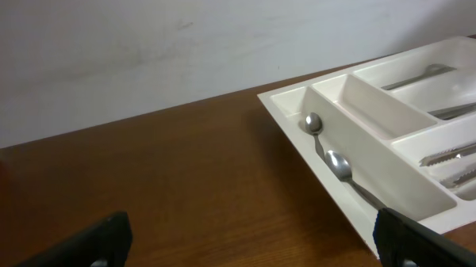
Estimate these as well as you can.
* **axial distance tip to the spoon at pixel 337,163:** 20.6 cm
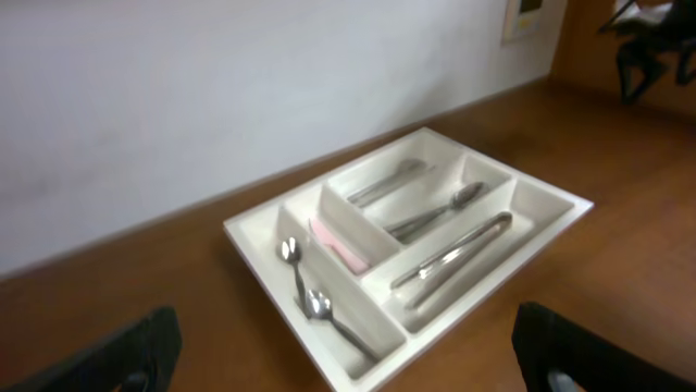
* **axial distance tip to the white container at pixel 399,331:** 20.3 cm
